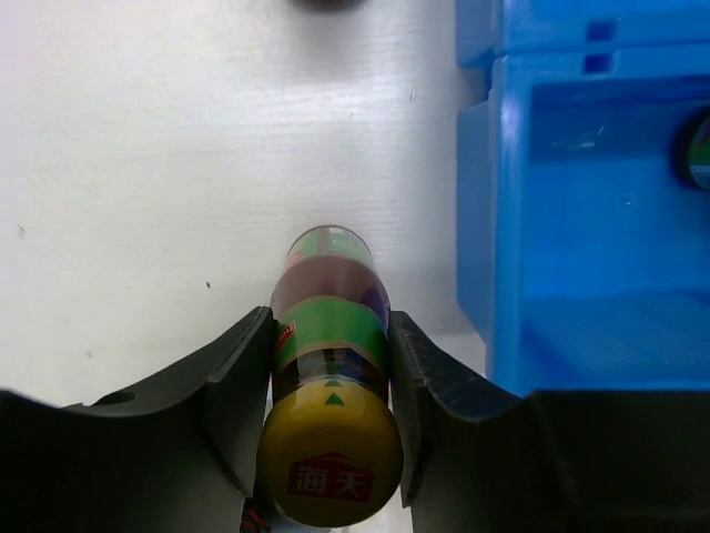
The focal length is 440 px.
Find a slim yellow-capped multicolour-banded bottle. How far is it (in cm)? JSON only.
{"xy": [328, 446], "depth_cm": 9.9}
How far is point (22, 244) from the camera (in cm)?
28.6
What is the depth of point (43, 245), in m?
0.29
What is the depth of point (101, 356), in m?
0.31
